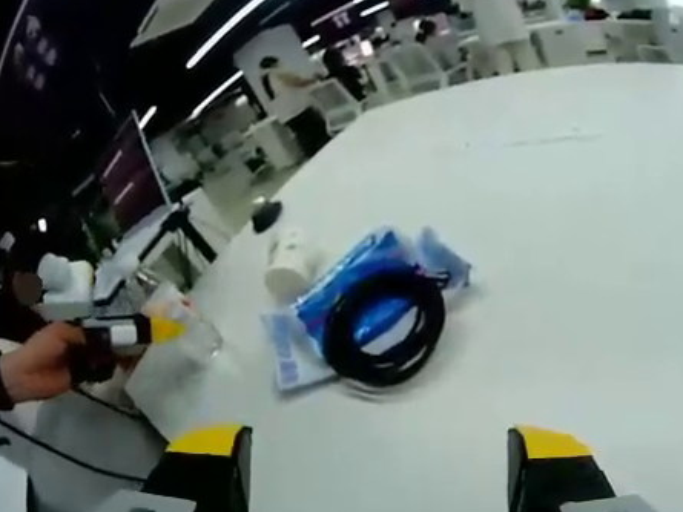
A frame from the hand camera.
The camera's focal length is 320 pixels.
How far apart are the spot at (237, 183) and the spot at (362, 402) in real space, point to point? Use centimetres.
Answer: About 496.5 cm
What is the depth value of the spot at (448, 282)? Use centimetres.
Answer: About 27.5 cm
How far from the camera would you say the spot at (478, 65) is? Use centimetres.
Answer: About 236.4 cm
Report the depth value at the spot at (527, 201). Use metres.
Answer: About 0.330 m
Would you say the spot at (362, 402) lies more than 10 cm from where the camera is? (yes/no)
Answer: Yes
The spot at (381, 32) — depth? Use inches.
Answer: About 113.4 in
